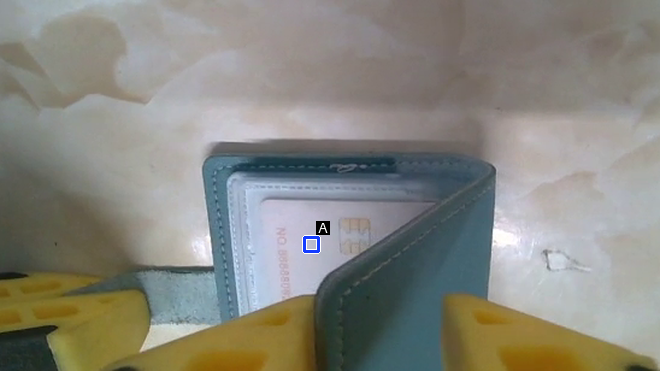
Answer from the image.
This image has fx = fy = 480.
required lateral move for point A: left
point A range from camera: 5.6 inches
